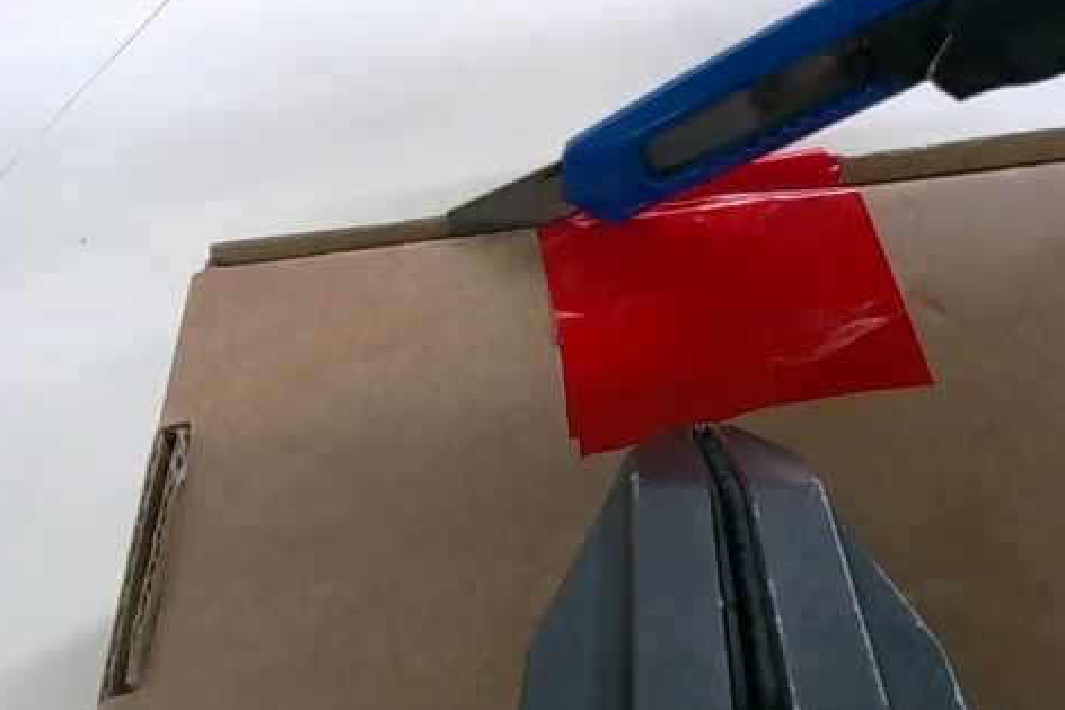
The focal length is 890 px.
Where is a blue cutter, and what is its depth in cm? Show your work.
Position in the image: (757, 84)
Edges: (713, 61), (764, 154)
Size in the image = √((764 - 713)² + (154 - 61)²) = 106 px
Actual size ≈ 1.4 cm
Distance from the camera = focal length × actual size / size in the image = 890 × 1.4 / 106 = 11.8 cm
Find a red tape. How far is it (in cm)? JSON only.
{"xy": [734, 318], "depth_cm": 12.6}
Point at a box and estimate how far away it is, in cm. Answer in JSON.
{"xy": [436, 602], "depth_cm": 10.0}
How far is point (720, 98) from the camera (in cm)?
11.9
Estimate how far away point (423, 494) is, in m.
0.110
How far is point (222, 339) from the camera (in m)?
0.127
